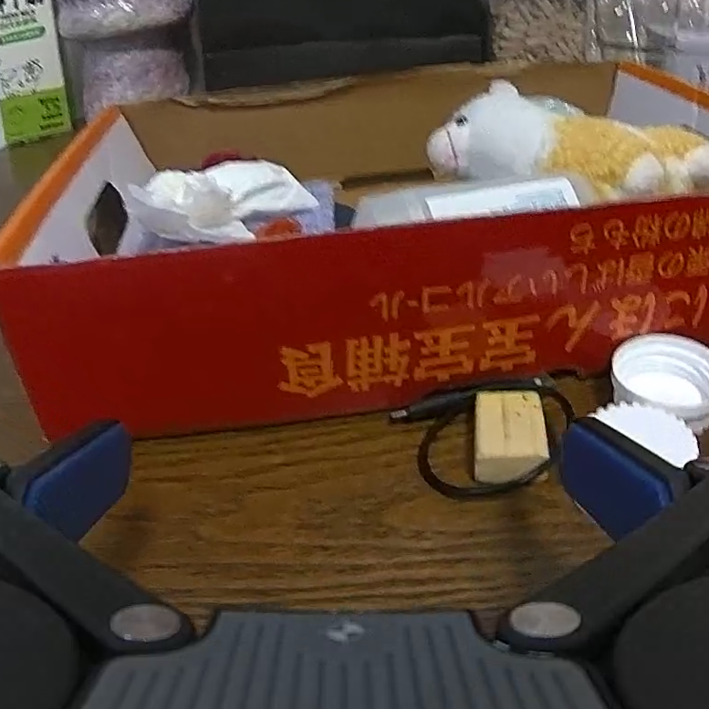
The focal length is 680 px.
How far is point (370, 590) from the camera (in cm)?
16.5
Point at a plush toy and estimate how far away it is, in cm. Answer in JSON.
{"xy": [502, 132], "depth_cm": 29.6}
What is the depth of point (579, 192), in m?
0.232
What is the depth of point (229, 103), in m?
0.401
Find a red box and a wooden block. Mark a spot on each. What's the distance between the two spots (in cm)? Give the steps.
Red box: at (340, 322), depth ≈ 20.8 cm
Wooden block: at (513, 445), depth ≈ 19.3 cm
Difference across the image ≈ 6.3 cm
Depth difference = 20.8 - 19.3 = 1.5 cm
Total distance = √(difference across the image² + depth difference²) = √(6.3² + 1.5²) = 6.5 cm
